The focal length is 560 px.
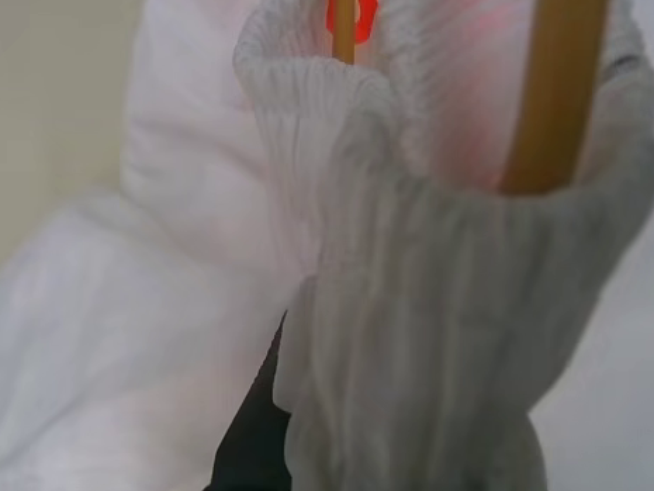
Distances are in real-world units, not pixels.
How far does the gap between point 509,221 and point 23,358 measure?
0.13m

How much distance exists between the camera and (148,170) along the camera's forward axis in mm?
165

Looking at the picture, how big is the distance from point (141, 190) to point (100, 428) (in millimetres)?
69

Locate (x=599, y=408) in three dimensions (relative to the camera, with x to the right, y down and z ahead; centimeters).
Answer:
(6.5, 3.9, 13.3)

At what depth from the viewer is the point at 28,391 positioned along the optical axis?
5.72 inches

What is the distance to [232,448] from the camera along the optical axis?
66 mm

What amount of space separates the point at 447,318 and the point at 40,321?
12.2 cm

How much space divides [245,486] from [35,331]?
0.12m

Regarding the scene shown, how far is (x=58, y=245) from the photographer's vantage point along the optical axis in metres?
0.16

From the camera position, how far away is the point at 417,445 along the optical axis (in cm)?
6.8

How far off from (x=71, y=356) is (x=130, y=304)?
2.2cm

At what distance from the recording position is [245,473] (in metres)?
0.06

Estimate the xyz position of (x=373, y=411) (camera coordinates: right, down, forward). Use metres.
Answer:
(0.006, 0.021, 0.071)

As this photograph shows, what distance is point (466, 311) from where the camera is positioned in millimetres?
83

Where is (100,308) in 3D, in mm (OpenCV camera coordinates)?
(-61, 17, 147)

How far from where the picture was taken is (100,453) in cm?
13.1

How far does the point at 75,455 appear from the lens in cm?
13.2
